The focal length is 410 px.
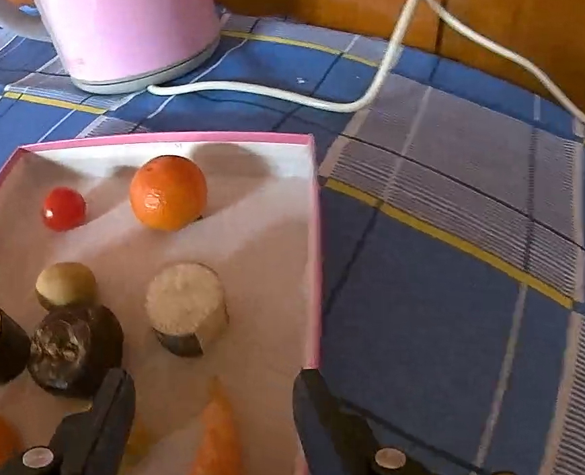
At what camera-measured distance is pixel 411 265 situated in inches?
8.19

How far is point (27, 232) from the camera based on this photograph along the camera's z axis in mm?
208

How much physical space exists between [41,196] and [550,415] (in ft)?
1.03

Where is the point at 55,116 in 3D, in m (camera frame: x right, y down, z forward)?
(-0.193, -0.106, 0.296)

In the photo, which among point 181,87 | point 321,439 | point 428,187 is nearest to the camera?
point 321,439

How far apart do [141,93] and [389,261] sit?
9.17 inches

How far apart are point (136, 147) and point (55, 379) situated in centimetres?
14.1

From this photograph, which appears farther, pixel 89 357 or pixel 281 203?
pixel 281 203

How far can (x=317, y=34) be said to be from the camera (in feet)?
1.18

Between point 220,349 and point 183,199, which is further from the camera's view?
point 183,199

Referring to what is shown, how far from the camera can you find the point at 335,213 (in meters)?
0.22

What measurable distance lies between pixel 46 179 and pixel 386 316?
8.70 inches

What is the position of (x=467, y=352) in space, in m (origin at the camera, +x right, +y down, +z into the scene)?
(0.086, 0.052, 0.181)

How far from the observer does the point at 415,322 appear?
0.618 feet

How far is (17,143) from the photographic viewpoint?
0.28m

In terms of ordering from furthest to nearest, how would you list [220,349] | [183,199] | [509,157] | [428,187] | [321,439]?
1. [509,157]
2. [428,187]
3. [183,199]
4. [220,349]
5. [321,439]

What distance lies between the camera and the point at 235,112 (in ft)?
0.92

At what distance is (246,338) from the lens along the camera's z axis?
174 millimetres

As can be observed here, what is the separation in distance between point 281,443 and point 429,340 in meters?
0.08

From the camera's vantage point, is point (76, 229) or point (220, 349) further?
point (76, 229)

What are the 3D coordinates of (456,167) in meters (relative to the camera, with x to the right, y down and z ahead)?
(0.110, -0.046, 0.256)

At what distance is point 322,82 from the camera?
0.31m

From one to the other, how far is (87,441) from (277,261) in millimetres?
136
